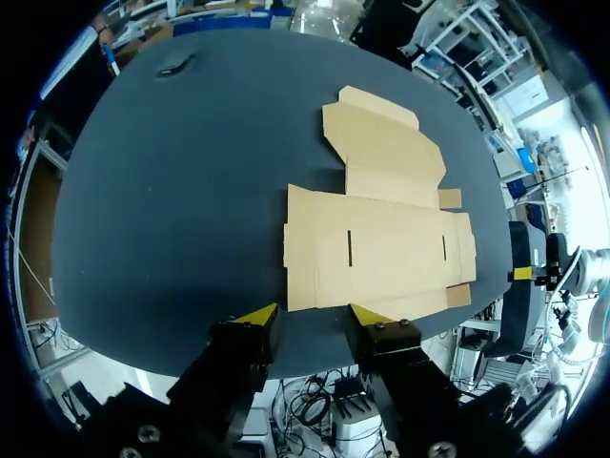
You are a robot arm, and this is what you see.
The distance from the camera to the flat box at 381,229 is 26.6cm.
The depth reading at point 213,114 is 22.1cm.
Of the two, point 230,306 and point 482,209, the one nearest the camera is point 230,306.
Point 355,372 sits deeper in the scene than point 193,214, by 67.1cm.
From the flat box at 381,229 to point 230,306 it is 21.5cm.
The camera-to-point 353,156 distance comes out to 26.9cm.
